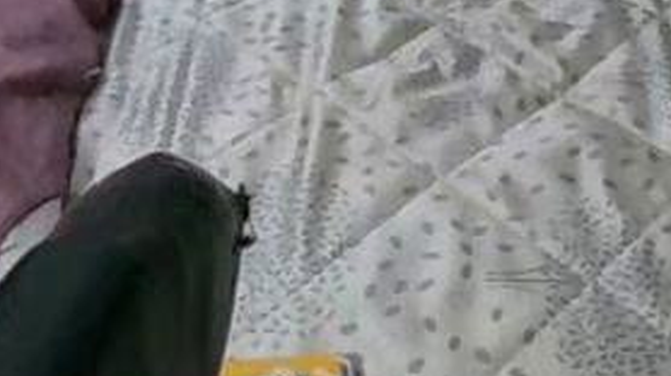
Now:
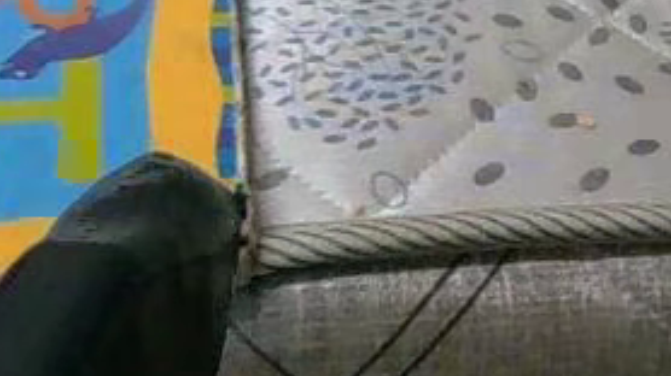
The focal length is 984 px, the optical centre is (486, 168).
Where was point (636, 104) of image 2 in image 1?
out of view
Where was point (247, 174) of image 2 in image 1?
out of view
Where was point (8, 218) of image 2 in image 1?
out of view
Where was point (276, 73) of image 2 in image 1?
out of view
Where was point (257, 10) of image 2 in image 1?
out of view
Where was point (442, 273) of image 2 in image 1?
out of view
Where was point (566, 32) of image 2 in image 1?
out of view
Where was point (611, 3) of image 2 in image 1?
out of view
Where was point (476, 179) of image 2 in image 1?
out of view
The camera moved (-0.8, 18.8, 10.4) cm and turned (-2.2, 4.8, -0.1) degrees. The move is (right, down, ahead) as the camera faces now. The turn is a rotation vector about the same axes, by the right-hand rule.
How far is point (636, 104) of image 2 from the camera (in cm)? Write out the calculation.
In image 1: out of view, so can't triangulate
Depth by eye ≈ 26.9 cm
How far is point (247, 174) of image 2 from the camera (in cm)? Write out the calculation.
In image 1: out of view, so can't triangulate
Depth by eye ≈ 23.7 cm
